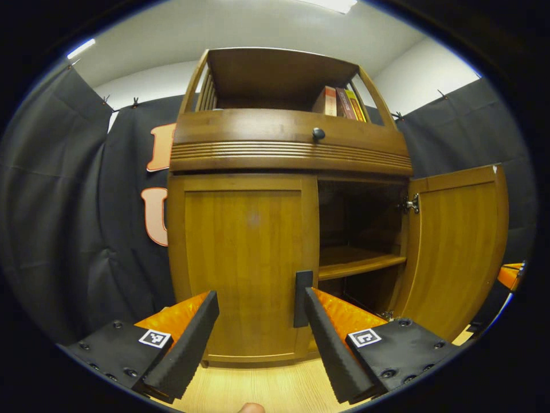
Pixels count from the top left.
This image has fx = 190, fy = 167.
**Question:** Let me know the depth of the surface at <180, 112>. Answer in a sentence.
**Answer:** From the viewpoint of this photo, the surface at <180, 112> is 32.7 centimeters away.

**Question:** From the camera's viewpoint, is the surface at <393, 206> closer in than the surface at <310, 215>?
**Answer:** nope

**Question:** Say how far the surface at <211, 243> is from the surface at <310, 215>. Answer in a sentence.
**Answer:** The 3D distance between the surface at <211, 243> and the surface at <310, 215> comes to 19.2 centimeters.

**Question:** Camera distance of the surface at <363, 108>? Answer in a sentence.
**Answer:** Looking through the camera, the surface at <363, 108> is about 52.4 centimeters away.

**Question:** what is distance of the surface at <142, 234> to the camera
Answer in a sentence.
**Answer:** The image puts the surface at <142, 234> at a depth of 71.5 centimeters.

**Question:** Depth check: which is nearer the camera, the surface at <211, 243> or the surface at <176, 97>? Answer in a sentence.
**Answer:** Out of the surface at <211, 243> and the surface at <176, 97>, closest to the camera is the surface at <211, 243>.

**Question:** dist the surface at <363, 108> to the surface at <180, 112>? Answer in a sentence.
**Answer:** The surface at <363, 108> and the surface at <180, 112> sit about 59.7 centimeters from each other.

